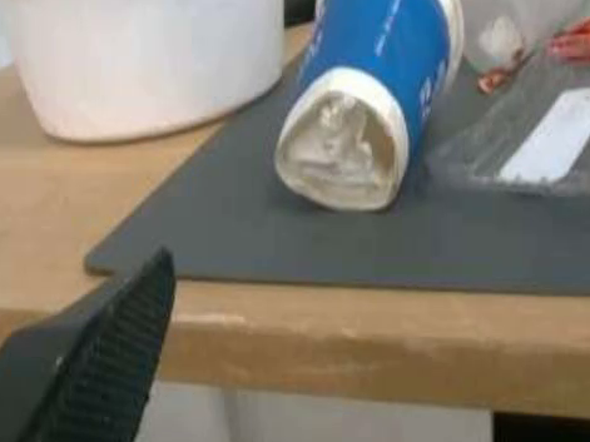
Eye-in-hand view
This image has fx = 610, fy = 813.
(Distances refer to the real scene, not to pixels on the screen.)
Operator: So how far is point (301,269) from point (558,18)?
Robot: 31.4 cm
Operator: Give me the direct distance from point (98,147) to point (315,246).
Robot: 22.9 cm
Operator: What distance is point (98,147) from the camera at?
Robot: 44.6 cm
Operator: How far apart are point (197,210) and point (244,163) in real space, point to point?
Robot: 5.2 cm
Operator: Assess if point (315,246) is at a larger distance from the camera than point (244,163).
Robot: nope
